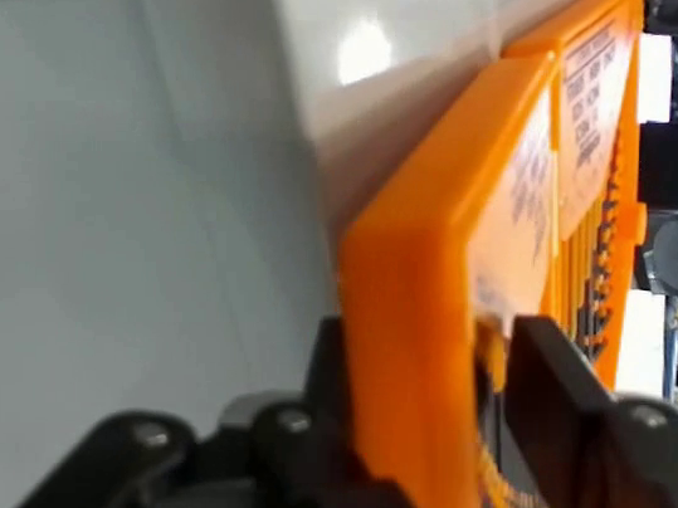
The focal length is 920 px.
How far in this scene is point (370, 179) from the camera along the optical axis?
7.21 inches

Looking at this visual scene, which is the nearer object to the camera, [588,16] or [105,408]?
[105,408]

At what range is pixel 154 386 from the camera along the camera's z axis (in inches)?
8.42

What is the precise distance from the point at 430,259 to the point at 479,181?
0.077ft

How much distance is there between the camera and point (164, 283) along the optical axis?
0.631 ft

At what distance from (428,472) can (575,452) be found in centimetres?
2.3

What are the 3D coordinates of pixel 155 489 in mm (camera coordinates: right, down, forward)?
(-22, 28, 109)

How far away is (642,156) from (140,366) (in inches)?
12.81

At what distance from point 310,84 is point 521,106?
0.059 metres

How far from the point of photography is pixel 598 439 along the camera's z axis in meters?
0.137

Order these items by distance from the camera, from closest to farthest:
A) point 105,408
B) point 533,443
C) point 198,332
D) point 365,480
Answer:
point 365,480 < point 533,443 < point 198,332 < point 105,408

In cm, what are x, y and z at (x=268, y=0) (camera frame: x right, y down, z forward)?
(-1.1, -4.0, 14.5)

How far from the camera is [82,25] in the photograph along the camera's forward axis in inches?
6.42

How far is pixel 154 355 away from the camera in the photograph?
0.681 ft

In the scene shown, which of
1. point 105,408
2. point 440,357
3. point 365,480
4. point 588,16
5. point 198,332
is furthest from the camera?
point 588,16

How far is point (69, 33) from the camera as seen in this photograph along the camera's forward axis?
0.165 metres

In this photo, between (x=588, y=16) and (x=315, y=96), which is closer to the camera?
(x=315, y=96)

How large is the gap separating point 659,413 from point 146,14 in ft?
0.337

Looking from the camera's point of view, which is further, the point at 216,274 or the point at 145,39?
the point at 216,274

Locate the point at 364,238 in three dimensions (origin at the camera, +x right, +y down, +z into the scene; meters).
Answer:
(0.004, -0.002, 0.140)

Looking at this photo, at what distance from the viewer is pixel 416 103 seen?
201 millimetres

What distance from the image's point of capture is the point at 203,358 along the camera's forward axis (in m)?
0.201

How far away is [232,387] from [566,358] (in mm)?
78
